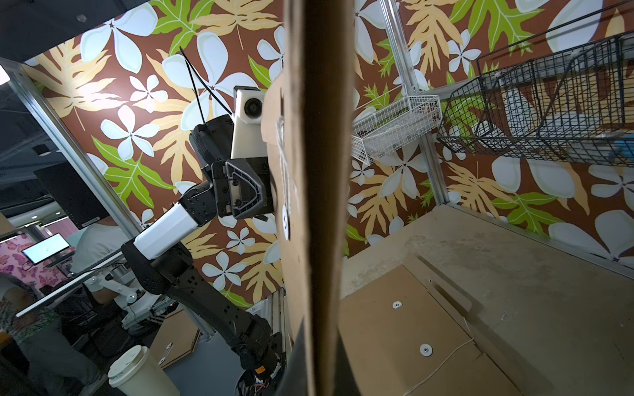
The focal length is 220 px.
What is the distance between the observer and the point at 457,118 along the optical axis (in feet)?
2.196

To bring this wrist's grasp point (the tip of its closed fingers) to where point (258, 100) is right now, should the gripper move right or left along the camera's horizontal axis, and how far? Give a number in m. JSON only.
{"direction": "left", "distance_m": 0.066}

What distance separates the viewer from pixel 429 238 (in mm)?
743

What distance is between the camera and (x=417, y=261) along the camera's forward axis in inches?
25.84

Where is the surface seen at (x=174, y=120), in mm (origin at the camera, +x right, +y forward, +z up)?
(-424, 669, 217)

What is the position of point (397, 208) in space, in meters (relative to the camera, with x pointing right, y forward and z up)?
(0.334, 0.905, -0.040)

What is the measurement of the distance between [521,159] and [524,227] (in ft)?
0.669

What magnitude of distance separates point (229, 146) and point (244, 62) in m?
0.471

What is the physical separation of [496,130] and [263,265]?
32.26 inches

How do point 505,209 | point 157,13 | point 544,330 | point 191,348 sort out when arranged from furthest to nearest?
point 191,348
point 505,209
point 157,13
point 544,330

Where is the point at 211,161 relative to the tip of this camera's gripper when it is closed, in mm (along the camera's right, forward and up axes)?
(-161, 248, 103)

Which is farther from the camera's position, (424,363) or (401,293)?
(401,293)

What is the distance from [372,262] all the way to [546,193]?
483 millimetres

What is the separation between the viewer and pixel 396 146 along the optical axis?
65.7 cm

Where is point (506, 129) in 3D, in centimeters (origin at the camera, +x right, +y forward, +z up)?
(46.9, 54.7, 15.6)

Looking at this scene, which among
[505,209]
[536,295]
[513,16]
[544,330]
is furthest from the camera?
[505,209]

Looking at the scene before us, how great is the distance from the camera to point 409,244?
76.2 centimetres

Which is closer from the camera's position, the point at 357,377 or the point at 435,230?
the point at 357,377

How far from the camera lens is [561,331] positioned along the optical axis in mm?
393

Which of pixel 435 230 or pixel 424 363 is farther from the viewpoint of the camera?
pixel 435 230

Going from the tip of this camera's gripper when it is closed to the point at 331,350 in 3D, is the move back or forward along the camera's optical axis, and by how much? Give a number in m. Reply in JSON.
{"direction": "back", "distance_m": 0.025}

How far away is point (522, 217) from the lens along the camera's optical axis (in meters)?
0.623

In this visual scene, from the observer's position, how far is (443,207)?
85.3cm

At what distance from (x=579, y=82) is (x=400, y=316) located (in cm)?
54.9

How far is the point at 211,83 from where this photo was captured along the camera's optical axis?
2.185ft

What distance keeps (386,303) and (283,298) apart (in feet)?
1.297

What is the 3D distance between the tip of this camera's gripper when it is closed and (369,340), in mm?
533
